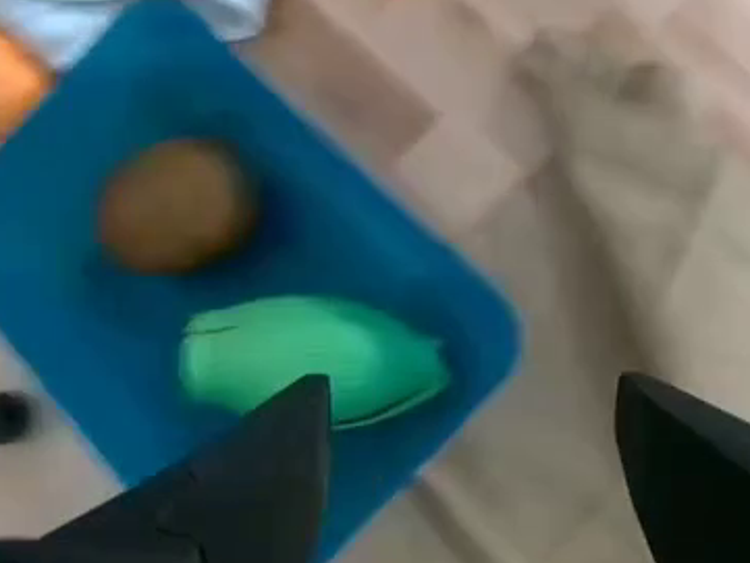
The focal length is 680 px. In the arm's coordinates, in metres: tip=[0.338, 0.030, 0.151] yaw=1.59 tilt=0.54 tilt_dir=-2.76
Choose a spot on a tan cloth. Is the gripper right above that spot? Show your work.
Tan cloth: pixel (717, 287)
Spot straight below the gripper: (529, 389)
Error right in the picture ~ 0.069 m
Error up in the picture ~ 0.037 m
Picture right, in the arm's axes = (cos(yaw), sin(yaw)) = (cos(1.59), sin(1.59)) = (-0.019, 1.000)
Picture up, in the arm's axes = (-sin(yaw), cos(yaw)) = (-1.000, -0.019)
Move = error right * picture right + error up * picture up = 0.069 * (-0.019, 1.000) + 0.037 * (-1.000, -0.019) = (-0.038, 0.068) m
Goal = tip + move = (0.338, 0.030) + (-0.038, 0.068) = (0.300, 0.098) m
Distance to move = sqrt((-0.038)**2 + 0.068**2) = 0.078 m
Lined up (within 0.02 m)? 0.078 >= 0.02, so no
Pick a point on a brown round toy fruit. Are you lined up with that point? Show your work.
Brown round toy fruit: pixel (177, 202)
Spot straight below the gripper: (529, 389)
Error right in the picture ~ -0.123 m
Error up in the picture ~ 0.067 m
Picture right, in the arm's axes = (cos(yaw), sin(yaw)) = (cos(1.59), sin(1.59)) = (-0.019, 1.000)
Picture up, in the arm's axes = (-sin(yaw), cos(yaw)) = (-1.000, -0.019)
Move = error right * picture right + error up * picture up = -0.123 * (-0.019, 1.000) + 0.067 * (-1.000, -0.019) = (-0.065, -0.124) m
Goal = tip + move = (0.338, 0.030) + (-0.065, -0.124) = (0.273, -0.094) m
Distance to move = sqrt((-0.065)**2 + (-0.124)**2) = 0.140 m
Lined up (within 0.02 m)? 0.140 >= 0.02, so no
